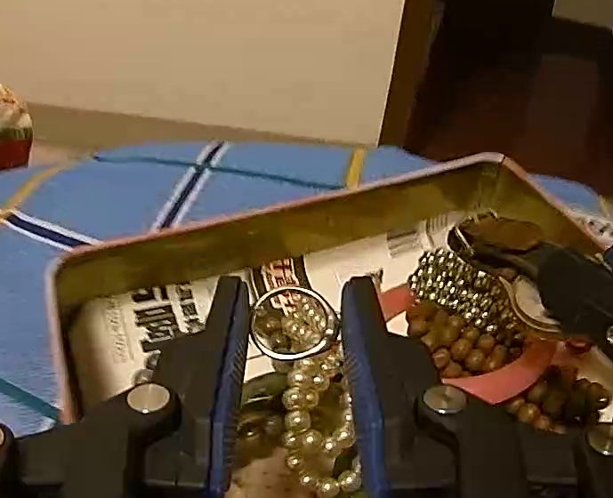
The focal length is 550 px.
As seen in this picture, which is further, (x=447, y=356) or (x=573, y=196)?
(x=573, y=196)

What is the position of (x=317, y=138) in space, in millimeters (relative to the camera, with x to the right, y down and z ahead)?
(27, -278, 1362)

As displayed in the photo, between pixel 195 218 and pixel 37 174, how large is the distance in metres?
0.10

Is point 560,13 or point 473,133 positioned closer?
point 473,133

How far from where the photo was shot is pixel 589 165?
1649 mm

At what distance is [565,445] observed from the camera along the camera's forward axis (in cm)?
7.4

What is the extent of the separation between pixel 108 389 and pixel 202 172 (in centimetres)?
13.7

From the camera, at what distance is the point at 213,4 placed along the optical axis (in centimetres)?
112.9

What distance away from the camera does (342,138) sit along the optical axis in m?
1.36

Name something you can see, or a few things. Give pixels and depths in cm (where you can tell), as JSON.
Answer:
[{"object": "thin metal ring", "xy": [294, 324]}, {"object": "open tin", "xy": [250, 244], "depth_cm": 21.6}]

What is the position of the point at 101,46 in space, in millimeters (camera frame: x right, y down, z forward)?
(-502, -480, 1202)

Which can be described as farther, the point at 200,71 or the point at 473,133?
the point at 473,133

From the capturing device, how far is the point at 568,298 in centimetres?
13.9

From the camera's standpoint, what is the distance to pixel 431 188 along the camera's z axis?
24.1 cm

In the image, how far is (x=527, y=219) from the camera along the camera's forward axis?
0.23 meters

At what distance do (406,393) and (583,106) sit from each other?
234.9 cm

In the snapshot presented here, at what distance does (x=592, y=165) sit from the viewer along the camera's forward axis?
164.8 centimetres

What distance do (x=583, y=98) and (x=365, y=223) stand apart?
7.565ft
